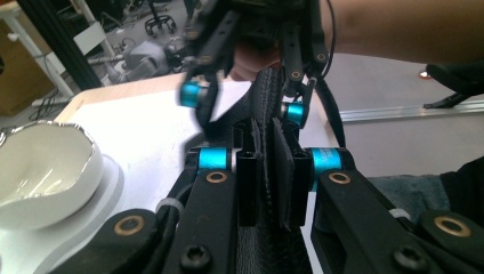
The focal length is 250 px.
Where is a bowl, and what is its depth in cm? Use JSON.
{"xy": [50, 156], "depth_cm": 34.2}
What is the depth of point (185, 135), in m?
0.417
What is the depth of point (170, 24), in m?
3.066
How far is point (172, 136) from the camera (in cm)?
41.9
